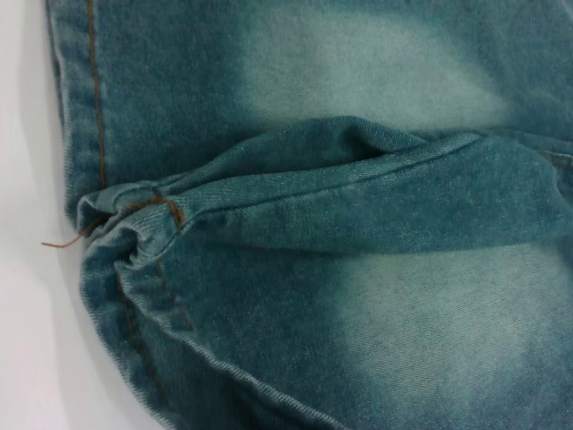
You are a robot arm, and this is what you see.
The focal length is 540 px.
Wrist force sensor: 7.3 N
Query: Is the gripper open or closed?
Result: The gripper can't be seen in this photo, so I can't tell.
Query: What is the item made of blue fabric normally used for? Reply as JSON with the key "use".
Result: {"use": "wearing as clothing"}
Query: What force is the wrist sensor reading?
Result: 7.3 N
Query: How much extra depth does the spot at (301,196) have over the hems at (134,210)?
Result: 4.0 centimeters
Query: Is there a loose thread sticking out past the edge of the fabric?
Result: Yes, there is.
